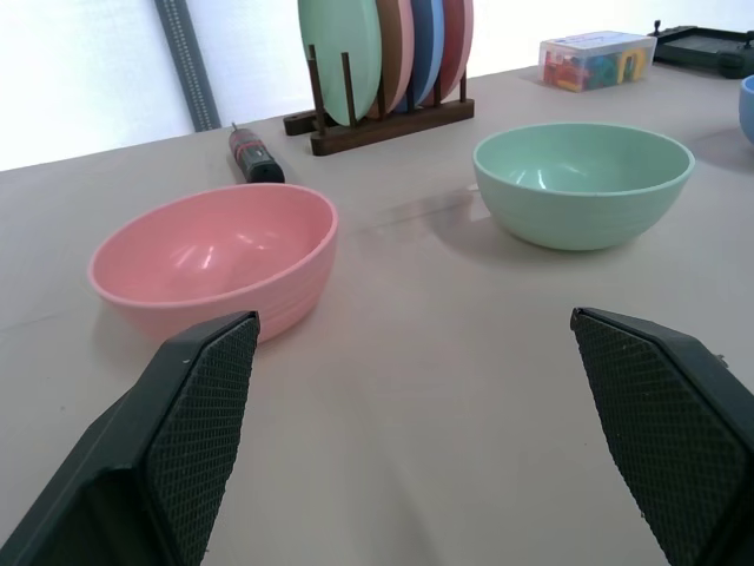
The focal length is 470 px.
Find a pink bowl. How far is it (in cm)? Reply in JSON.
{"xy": [218, 258], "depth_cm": 32.1}
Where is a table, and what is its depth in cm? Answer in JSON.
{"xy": [449, 355], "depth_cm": 24.5}
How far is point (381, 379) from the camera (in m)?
0.236
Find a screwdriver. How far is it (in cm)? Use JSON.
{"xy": [253, 152], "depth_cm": 46.0}
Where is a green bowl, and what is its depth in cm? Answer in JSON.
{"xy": [583, 184], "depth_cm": 36.4}
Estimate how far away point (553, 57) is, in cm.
67.6
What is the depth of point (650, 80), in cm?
65.5
